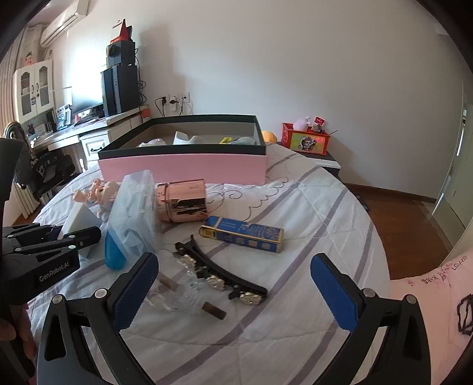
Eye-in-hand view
Q: Roughly how far is the black hair clip @ x=220, y=274 from the spot at x=109, y=316 in the actual scene? Tell me briefly.
A: I'd say 10 centimeters.
Q: In terms of distance from the camera, does the black hair clip @ x=220, y=274 exceed the spot at x=340, y=320?
A: Yes
Q: In this image, which is closer: the spot at x=151, y=323 or the spot at x=252, y=168? Tell me briefly.
A: The spot at x=151, y=323.
Q: Estimate the camera's range to the spot at x=382, y=229. Tell me briefly.
A: 116 centimeters, roughly.
Q: How far into the scene is the spot at x=203, y=167, counting from the camera? Tell me briefly.
A: 25 centimeters from the camera.
Q: I want to know how far the spot at x=109, y=316 is from the camera. Tell me briefly.
A: 5 centimeters from the camera.
Q: If I drew a straight line from the spot at x=354, y=170 to the spot at x=340, y=320, how long would it be? Tell me briefly.
A: Straight line: 183 centimeters.
